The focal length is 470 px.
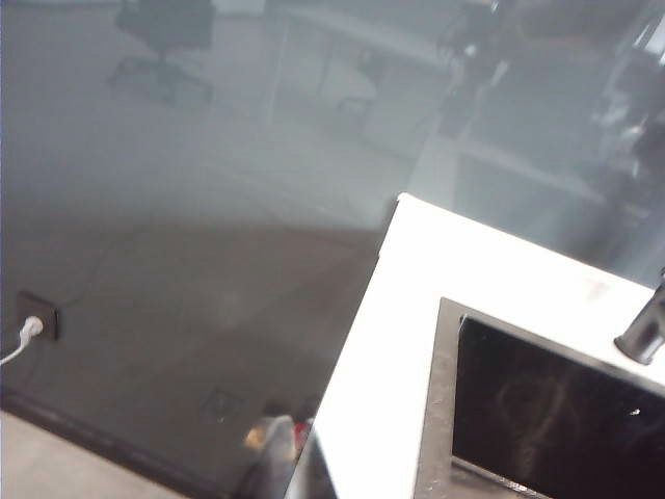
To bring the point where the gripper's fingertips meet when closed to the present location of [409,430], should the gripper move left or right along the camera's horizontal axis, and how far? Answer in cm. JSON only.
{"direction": "right", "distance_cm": 6.4}

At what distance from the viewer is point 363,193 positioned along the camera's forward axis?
66.1cm

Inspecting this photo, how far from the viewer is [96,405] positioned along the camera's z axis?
1004mm

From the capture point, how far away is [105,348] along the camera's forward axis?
3.023ft

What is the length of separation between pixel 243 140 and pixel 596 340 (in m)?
0.533

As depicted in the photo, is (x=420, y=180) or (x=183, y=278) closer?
(x=420, y=180)

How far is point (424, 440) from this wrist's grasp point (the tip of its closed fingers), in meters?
0.308

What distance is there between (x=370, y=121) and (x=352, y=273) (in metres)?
0.232

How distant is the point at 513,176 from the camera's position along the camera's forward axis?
60.7cm

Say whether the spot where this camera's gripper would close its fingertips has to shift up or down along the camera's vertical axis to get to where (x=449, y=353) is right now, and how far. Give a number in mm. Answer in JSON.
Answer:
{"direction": "down", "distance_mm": 66}

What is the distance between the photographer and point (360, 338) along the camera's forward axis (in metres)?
0.457

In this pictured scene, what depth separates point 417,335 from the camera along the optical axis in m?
0.488

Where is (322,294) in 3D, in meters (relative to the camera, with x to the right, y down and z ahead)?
(-0.030, 0.070, 0.752)

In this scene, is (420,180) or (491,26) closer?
(491,26)

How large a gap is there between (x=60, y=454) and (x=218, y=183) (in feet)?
2.790

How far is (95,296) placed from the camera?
0.867 m

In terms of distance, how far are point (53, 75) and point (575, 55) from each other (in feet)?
2.296

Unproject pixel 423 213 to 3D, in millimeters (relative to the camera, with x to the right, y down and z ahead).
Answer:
(111, -50, 635)

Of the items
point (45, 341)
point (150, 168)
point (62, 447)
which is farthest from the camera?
point (62, 447)

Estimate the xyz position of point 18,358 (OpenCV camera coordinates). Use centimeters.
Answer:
(-68.2, 22.6, 99.8)

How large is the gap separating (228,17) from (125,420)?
83.2 centimetres

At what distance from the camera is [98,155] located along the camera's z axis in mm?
731

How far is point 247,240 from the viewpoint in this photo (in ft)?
2.422

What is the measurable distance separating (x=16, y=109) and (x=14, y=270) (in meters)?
0.321

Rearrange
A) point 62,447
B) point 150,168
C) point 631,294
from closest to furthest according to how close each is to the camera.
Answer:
point 631,294
point 150,168
point 62,447

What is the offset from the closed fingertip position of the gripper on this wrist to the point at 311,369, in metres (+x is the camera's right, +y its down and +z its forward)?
(-0.044, 0.170, 0.732)

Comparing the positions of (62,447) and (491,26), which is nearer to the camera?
(491,26)
